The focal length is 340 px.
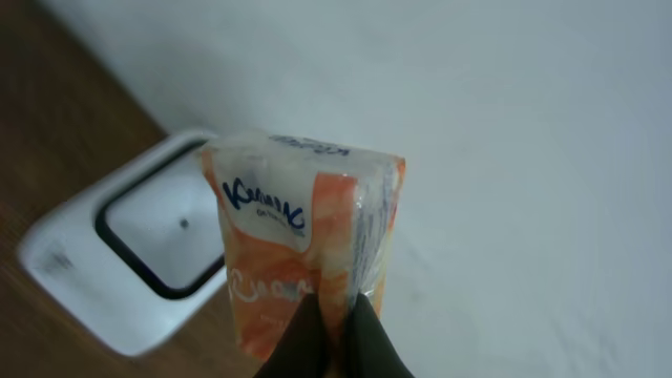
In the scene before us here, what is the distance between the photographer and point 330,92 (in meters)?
0.219

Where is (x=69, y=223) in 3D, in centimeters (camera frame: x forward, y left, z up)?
(17.5, 13.7, -1.8)

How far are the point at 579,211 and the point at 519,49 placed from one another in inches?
3.91

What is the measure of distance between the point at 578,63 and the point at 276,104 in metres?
0.175

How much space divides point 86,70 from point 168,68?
72 mm

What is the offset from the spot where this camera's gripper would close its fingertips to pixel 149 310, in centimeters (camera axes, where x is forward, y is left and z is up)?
(9.0, 10.0, -3.2)

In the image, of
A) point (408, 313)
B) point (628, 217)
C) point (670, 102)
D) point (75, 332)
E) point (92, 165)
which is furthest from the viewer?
point (408, 313)

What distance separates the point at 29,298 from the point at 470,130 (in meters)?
0.277

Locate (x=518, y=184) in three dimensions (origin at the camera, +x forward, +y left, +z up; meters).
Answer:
(0.200, -0.109, 0.002)

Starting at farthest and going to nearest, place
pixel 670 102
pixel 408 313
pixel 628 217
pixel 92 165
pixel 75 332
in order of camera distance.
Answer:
1. pixel 408 313
2. pixel 92 165
3. pixel 75 332
4. pixel 628 217
5. pixel 670 102

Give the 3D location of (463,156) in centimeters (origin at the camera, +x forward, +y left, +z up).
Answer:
(20.5, -7.9, 1.9)

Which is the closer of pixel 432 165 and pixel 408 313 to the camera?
pixel 432 165

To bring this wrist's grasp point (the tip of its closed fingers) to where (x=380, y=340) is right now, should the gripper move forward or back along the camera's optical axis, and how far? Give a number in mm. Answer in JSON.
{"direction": "back", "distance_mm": 28}

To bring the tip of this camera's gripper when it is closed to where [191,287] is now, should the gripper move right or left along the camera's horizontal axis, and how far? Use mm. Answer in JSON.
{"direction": "left", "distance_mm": 82}

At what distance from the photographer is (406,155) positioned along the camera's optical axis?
0.721 ft

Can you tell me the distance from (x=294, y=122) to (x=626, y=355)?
0.278 metres

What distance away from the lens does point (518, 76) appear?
171 millimetres

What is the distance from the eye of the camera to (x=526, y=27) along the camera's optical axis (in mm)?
159

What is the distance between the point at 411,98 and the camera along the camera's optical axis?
19.9 cm

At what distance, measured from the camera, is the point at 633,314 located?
21.1 centimetres

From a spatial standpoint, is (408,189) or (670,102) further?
(408,189)

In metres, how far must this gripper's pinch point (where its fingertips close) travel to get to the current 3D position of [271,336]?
0.026

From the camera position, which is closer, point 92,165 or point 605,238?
point 605,238

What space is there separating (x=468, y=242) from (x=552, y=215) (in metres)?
0.054

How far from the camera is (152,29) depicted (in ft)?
0.827

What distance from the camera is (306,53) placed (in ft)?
0.694

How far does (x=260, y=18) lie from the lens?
0.211 meters
